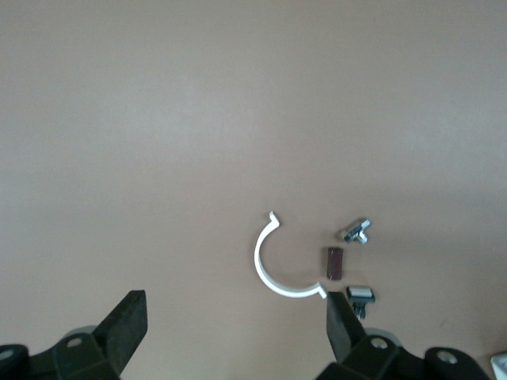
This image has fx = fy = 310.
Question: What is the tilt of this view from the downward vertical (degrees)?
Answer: ~10°

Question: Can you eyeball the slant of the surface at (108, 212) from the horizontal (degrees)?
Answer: ~0°

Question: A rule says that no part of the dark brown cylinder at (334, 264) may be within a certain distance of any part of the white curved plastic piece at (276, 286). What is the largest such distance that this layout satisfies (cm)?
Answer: ~2 cm

